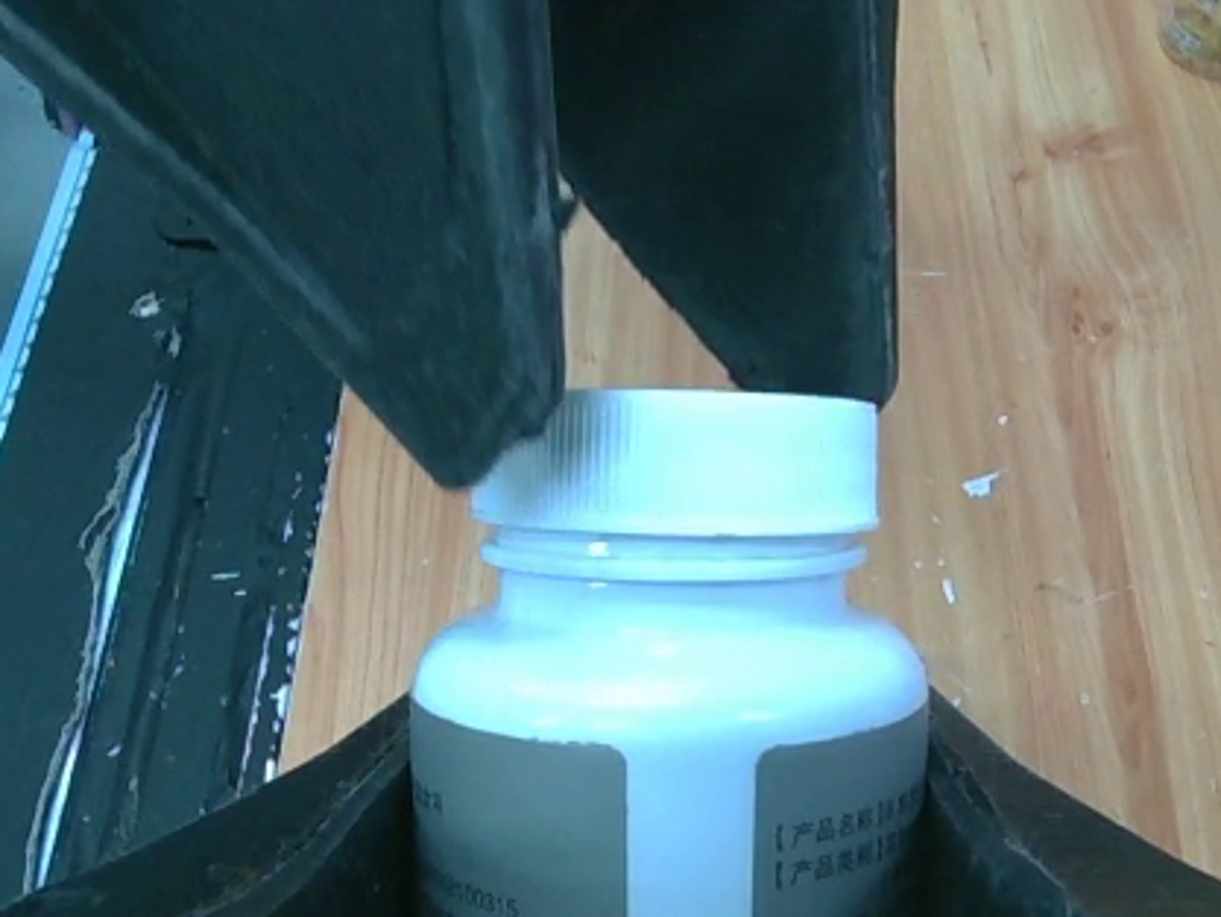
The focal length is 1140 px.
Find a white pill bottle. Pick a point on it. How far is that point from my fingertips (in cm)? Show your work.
Where the fingertips would meet: pixel (679, 699), depth: about 14.9 cm
White pill bottle: pixel (666, 854), depth: about 8.9 cm
Ahead = object depth - fingertip depth = 8.9 - 14.9 = -6.0 cm
Right of the fingertips: about 0.1 cm
Down from the fingertips: about 0.4 cm
Distance = sqrt(ahead^2 + right^2 + down^2) = sqrt((-6.0)^2 + 0.1^2 + 0.4^2) = 6.0 cm
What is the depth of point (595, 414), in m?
0.09
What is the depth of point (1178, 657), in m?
0.36
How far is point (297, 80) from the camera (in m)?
0.08
